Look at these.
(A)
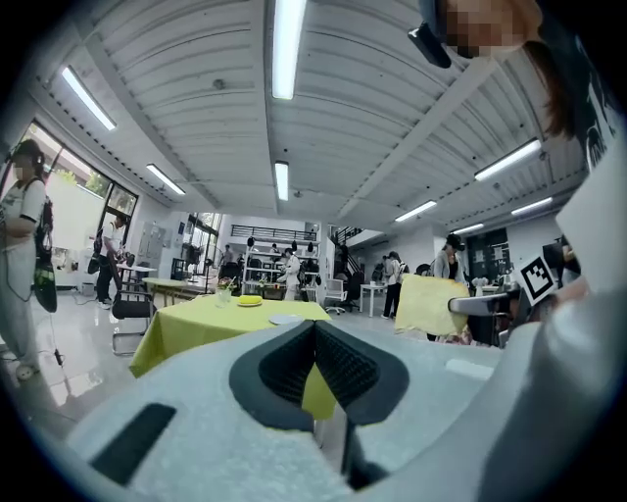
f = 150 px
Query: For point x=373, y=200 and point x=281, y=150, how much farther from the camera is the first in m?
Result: 1.36 m
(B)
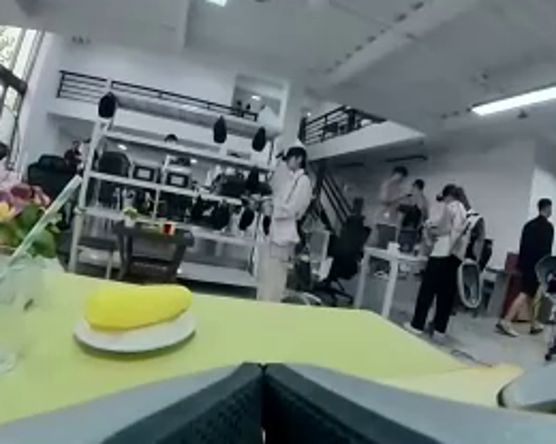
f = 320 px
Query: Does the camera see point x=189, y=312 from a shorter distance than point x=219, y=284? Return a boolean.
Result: true
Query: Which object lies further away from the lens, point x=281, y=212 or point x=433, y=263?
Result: point x=433, y=263
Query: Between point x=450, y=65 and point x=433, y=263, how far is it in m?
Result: 2.21 m
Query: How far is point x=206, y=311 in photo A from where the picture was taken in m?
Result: 0.59 m
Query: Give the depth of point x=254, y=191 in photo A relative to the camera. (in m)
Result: 3.46 m
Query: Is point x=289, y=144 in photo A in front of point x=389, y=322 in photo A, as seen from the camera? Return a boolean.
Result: true
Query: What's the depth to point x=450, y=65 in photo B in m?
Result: 3.14 m
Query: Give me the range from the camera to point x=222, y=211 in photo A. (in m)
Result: 4.24 m
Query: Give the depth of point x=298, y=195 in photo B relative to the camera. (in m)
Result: 2.56 m
